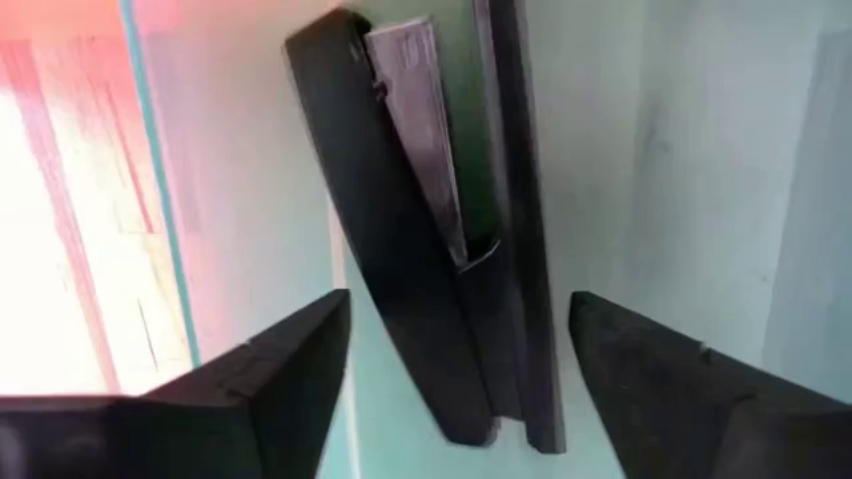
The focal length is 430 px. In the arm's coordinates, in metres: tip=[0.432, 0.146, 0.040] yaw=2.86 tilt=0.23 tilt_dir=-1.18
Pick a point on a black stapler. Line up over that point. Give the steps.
Black stapler: pixel (424, 226)
Spot straight below the gripper: (468, 318)
Gap right in the image ≈ -0.010 m
Gap up in the image ≈ 0.024 m
Image right, in the arm's axes = (cos(yaw), sin(yaw)) = (cos(2.86), sin(2.86)) = (-0.961, 0.278)
Image up, in the arm's axes = (-sin(yaw), cos(yaw)) = (-0.278, -0.961)
Move = gap right * image right + gap up * image up = -0.010 * (-0.961, 0.278) + 0.024 * (-0.278, -0.961) = (0.003, -0.026) m
Goal = tip + move = (0.432, 0.146) + (0.003, -0.026) = (0.435, 0.120) m
Distance to move = sqrt(0.003^2 + (-0.026)^2) = 0.026 m
Already lined up (within 0.02 m)? 0.026 >= 0.02, so no
